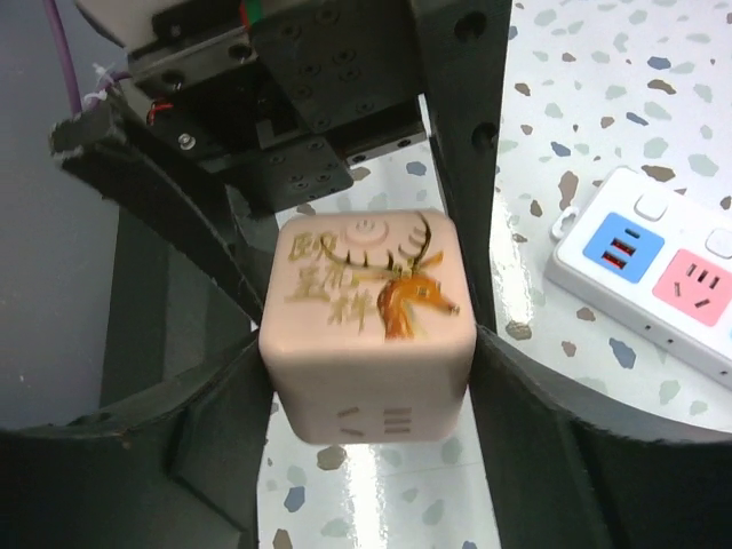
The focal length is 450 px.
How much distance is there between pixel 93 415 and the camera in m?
0.079

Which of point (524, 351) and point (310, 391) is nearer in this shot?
point (310, 391)

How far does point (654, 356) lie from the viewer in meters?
0.261

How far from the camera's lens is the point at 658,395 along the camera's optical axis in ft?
0.833

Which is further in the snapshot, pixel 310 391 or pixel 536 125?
pixel 536 125

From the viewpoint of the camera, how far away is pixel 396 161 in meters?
0.342

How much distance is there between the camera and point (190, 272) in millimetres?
332

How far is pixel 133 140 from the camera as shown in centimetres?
11.4

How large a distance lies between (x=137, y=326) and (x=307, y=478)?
6.53 inches

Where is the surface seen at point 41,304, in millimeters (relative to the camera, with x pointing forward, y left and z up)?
(350, 262, -18)

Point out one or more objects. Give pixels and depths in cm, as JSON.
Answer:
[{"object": "plug", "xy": [366, 332], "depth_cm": 11.4}]

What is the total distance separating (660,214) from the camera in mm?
257

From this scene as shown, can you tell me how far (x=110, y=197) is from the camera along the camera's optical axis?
0.125m

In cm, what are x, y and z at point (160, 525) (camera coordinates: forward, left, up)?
(7.3, 3.5, -4.0)

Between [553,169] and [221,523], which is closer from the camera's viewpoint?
[221,523]

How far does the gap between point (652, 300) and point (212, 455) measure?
24.1 cm

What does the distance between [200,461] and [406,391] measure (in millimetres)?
56

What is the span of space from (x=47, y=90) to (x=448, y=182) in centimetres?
49.3
